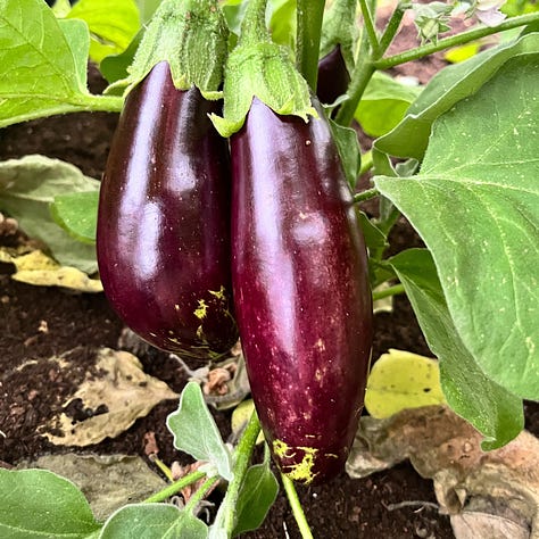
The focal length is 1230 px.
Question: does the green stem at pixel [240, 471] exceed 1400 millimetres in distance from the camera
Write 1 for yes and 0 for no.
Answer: 0

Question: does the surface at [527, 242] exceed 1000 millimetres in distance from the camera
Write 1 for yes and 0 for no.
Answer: 0

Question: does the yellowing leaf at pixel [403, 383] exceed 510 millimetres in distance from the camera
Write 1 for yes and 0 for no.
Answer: 1

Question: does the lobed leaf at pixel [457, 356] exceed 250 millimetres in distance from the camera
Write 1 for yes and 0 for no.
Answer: 1

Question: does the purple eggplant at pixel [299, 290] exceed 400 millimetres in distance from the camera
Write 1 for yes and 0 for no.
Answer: 1

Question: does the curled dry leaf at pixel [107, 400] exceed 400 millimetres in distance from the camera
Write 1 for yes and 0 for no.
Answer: 1

